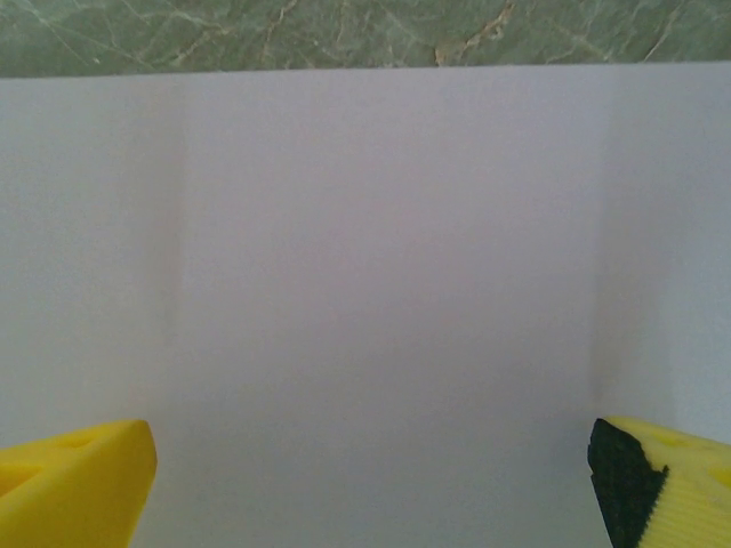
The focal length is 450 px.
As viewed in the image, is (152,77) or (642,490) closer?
(642,490)

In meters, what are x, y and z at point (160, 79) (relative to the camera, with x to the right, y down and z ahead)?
(-0.049, -0.048, 0.108)

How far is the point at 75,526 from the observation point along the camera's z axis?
0.241 ft

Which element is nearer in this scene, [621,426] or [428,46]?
[621,426]

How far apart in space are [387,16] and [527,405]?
96mm

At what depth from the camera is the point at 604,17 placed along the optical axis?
105mm

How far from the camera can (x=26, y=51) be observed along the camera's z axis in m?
0.111

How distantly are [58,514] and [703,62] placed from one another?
157 mm

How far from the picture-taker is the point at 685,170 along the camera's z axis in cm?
10.1

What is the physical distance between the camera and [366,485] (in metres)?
0.099

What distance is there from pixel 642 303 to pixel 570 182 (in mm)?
31

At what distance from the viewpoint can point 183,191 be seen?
10.6cm

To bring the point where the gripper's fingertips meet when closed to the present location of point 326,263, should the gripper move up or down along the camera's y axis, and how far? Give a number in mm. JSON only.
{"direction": "up", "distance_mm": 37}

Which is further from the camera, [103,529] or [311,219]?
[311,219]

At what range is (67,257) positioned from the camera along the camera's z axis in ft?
0.348

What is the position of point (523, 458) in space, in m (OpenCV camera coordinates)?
(0.036, 0.040, 0.098)

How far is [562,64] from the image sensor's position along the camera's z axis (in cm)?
10.4

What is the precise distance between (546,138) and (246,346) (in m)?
0.084

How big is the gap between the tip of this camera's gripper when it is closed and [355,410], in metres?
0.009

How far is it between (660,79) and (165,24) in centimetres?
11.9

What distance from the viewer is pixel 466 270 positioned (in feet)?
0.334

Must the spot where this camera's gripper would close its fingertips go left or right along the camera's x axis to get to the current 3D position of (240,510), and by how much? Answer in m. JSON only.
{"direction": "left", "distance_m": 0.028}

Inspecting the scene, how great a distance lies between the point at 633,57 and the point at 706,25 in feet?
0.059

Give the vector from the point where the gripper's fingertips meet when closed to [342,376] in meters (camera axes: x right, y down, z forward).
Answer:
(-0.005, -0.012, 0.008)

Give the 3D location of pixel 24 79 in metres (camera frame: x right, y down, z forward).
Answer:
(-0.083, -0.048, 0.110)
